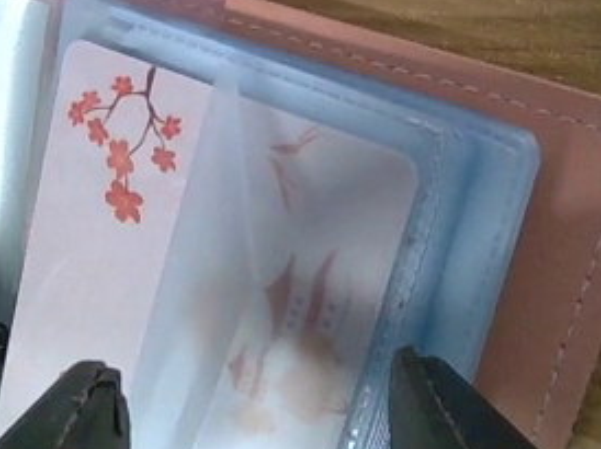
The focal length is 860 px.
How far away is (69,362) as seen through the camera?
0.423 ft

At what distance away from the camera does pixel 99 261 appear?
0.403ft

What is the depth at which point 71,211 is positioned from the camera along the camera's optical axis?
123 mm

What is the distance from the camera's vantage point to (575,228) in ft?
0.341

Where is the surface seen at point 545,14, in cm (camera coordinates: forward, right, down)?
(10.2, 2.9, -2.5)

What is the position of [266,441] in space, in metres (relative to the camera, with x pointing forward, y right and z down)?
(0.118, -0.005, 0.028)

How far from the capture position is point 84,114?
119mm

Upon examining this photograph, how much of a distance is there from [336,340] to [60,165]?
1.84 inches

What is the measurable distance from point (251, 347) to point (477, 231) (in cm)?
3.4

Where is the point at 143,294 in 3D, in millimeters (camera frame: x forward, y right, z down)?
(120, -22, 10)

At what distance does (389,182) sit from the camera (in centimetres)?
10.4

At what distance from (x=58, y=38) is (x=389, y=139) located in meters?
0.054

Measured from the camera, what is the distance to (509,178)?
101 millimetres

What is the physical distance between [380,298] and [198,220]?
0.086 feet

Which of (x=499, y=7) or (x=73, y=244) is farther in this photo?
(x=73, y=244)

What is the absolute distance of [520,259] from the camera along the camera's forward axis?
10.6cm

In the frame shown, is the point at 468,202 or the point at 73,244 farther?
the point at 73,244

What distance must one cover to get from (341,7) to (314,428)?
55 mm

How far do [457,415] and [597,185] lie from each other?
0.122ft

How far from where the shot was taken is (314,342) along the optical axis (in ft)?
0.367
